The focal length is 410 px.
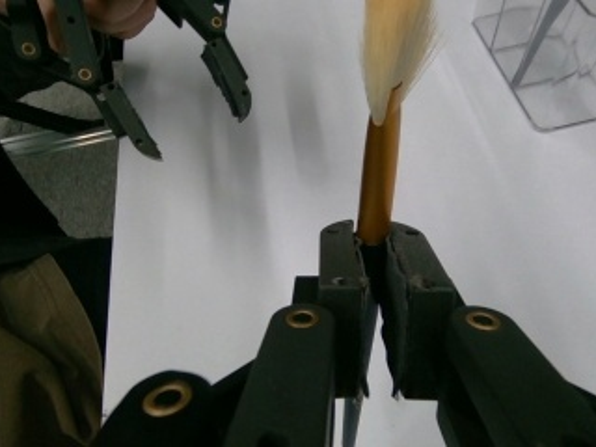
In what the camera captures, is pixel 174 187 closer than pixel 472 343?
No

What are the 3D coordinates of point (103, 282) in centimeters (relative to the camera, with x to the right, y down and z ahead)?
(-17.4, 5.3, 37.4)

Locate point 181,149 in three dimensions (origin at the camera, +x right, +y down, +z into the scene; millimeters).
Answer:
(-86, -55, 306)

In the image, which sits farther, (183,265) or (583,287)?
(183,265)

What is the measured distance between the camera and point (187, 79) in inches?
13.48

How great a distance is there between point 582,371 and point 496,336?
0.583 ft

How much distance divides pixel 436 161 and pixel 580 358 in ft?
0.46

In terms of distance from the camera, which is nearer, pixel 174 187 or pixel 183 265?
pixel 183 265

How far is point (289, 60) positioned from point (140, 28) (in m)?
0.12

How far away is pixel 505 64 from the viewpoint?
284 millimetres

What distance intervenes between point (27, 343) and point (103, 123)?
3.460ft

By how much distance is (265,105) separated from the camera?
314 millimetres

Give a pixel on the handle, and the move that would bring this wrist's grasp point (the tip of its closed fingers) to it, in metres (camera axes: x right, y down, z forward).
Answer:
[379,176], offset (0.002, -0.020, -0.019)

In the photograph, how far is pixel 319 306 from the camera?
0.08 metres

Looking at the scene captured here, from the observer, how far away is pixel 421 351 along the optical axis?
0.250 feet

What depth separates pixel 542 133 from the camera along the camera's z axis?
0.858ft

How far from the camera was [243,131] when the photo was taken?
305 mm

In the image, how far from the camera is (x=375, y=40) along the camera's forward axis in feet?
0.26
